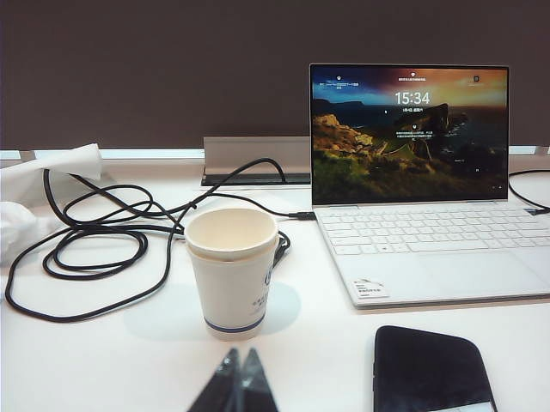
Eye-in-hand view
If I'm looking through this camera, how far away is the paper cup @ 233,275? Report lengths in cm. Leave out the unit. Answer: 28.7
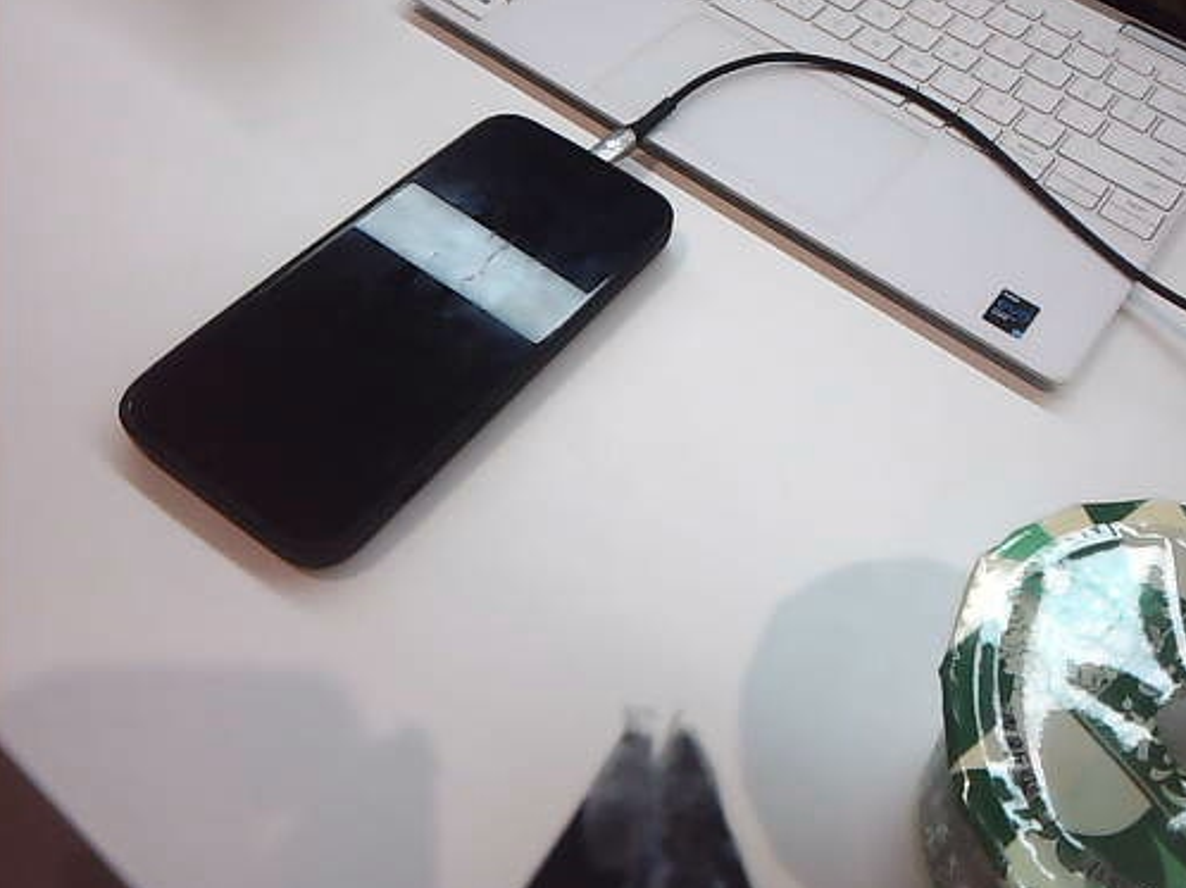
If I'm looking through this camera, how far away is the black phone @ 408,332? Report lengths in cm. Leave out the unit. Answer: 32.1
